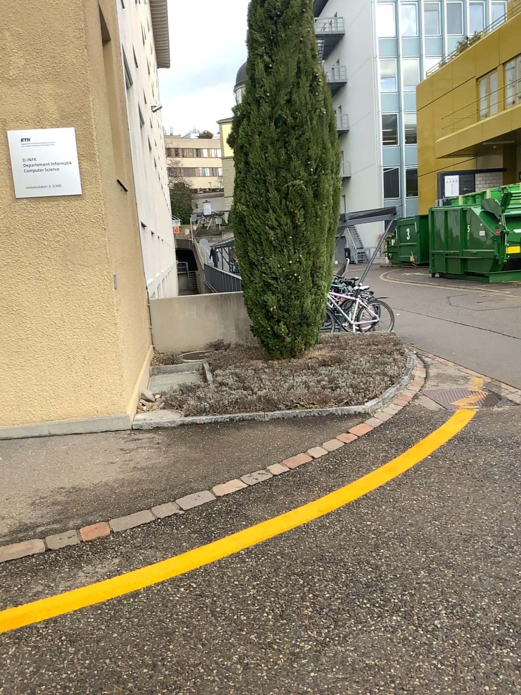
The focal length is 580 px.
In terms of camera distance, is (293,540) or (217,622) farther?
(293,540)

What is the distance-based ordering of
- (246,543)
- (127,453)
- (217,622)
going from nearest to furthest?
(217,622), (246,543), (127,453)

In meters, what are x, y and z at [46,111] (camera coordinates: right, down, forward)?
(-1.64, -1.76, 4.45)

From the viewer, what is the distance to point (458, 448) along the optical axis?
165 inches

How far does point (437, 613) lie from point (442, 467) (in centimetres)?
158

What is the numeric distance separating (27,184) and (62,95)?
749mm

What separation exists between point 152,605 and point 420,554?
1317 mm

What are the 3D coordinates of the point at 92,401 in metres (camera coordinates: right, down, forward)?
(-1.40, 0.52, 4.82)

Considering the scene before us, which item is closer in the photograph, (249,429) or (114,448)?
(114,448)

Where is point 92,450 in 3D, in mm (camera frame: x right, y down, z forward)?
(-1266, 840, 4371)

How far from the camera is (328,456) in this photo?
418 centimetres

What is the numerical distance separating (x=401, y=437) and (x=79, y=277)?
9.37 ft

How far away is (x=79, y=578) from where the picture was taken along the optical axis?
8.97 feet

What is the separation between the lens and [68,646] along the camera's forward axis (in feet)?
7.48

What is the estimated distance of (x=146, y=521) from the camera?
3289mm

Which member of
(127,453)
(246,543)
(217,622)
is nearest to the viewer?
(217,622)

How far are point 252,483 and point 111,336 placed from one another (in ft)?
6.03

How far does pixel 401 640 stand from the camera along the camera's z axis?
2.25 meters

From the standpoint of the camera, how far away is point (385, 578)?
266cm

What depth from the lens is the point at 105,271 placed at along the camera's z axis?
4.72 meters

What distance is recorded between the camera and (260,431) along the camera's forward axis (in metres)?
4.73

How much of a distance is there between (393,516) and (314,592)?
853mm

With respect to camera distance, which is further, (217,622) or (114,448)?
(114,448)
